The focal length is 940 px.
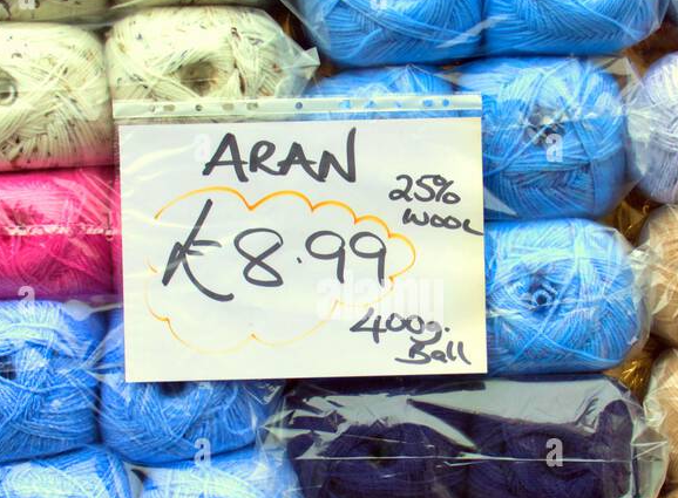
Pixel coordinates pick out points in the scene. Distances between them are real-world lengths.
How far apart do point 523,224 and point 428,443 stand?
289mm

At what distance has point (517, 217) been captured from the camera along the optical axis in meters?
1.15

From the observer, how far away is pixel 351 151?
1138mm

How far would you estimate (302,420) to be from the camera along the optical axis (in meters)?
1.12

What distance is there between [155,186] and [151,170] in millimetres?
19

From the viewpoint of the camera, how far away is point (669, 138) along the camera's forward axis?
3.57 ft

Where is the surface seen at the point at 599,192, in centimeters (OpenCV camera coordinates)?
(31, -7, 113)

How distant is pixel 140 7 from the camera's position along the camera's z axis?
1.16 m

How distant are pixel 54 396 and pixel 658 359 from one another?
0.73m

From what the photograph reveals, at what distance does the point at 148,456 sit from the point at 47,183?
35 cm

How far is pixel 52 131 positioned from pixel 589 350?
0.68 meters

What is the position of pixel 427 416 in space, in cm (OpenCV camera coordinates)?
(10, 20, 109)

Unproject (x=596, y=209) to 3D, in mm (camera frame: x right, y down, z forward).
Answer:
(314, -47, 1144)

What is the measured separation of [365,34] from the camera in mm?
1132

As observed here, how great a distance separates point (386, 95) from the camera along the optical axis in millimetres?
1138

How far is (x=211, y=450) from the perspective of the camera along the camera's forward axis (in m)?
1.14

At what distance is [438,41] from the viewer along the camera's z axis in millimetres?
1134

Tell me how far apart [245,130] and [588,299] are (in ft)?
1.47
